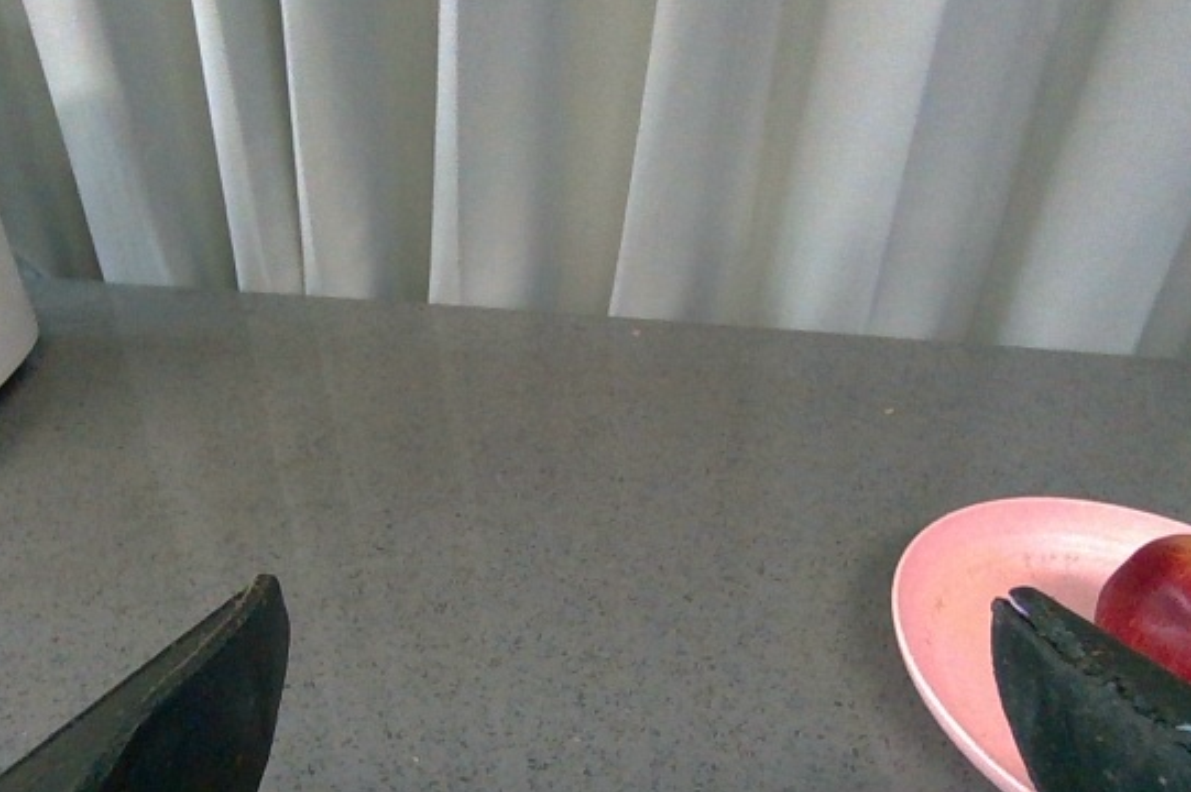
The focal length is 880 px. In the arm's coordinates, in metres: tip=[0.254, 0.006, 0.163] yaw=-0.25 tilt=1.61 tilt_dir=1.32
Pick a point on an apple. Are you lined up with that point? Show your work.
Apple: at (1181, 601)
Where the gripper would land if lowered vertically: below the image
Gap right in the image ≈ 0.254 m
Gap up in the image ≈ 0.202 m
Image right, in the arm's axes = (cos(yaw), sin(yaw)) = (cos(-0.25), sin(-0.25)) = (0.969, -0.247)
Image up, in the arm's axes = (-sin(yaw), cos(yaw)) = (0.247, 0.969)
Move = gap right · image right + gap up · image up = 0.254 · (0.969, -0.247) + 0.202 · (0.247, 0.969) = (0.296, 0.133) m
Goal = tip + move = (0.254, 0.006) + (0.296, 0.133) = (0.550, 0.139) m
Distance to move = √(0.296² + 0.133²) = 0.325 m
Lined up (within 0.02 m)? 0.325 ≥ 0.02, so no
